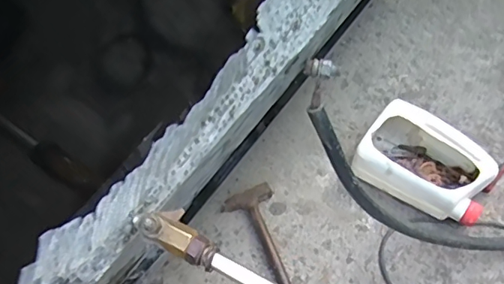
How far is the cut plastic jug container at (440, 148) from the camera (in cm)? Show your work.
Edge pixels: (357, 144), (482, 210)
Real size ~ 25.6 cm
Apparent size = sqrt((482 - 357)**2 + (210 - 144)**2) = 141 px
Focal length ~ 490 px
Distance = focal length * real size / apparent size = 490 * 25.6 / 141 = 89.0 cm
